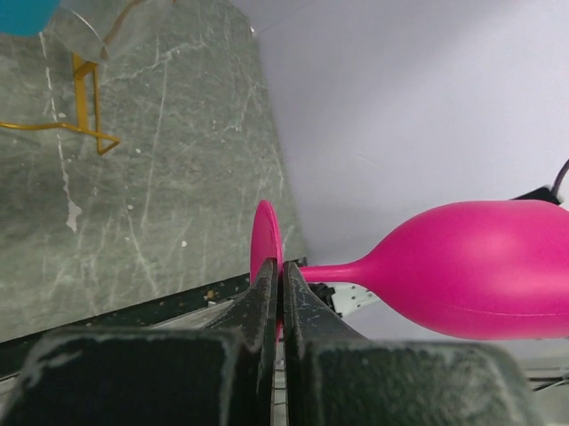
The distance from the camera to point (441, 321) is 17.9 cm.
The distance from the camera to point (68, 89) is 45.1 cm.
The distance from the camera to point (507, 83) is 73.7 cm.
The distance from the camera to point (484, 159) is 76.0 cm.
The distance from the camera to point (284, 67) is 100.3 cm.
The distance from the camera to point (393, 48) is 85.2 cm.
